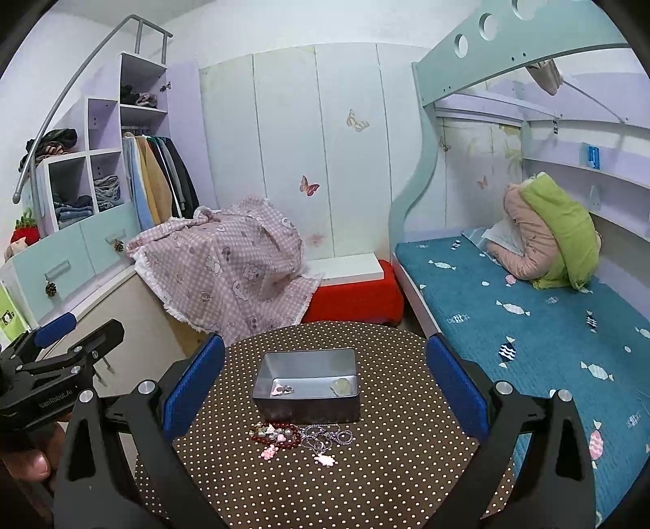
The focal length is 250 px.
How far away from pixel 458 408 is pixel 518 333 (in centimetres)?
95.2

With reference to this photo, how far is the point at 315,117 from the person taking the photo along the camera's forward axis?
1336 mm

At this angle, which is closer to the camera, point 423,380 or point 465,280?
point 423,380

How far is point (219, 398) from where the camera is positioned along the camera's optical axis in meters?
0.359

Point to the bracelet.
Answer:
[276, 434]

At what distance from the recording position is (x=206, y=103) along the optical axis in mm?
1256

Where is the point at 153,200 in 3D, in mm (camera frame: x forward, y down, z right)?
(1021, -324, -861)

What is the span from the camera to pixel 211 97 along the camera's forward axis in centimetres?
124.1

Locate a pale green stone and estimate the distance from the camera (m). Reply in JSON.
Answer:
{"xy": [341, 386], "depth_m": 0.359}

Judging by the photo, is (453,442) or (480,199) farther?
(480,199)

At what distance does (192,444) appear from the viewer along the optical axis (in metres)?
0.267

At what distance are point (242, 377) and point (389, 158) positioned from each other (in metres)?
1.451

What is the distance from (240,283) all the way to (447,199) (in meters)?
1.383

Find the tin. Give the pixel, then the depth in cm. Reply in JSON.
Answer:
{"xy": [307, 385], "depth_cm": 38.0}

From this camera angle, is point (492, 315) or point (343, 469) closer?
point (343, 469)

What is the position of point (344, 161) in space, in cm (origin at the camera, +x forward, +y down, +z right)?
(144.7, -63.7, 12.0)

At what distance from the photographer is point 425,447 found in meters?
0.244

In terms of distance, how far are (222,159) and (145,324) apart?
3.577 feet

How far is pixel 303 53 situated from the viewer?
115.0cm

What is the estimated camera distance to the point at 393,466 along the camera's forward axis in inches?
8.96
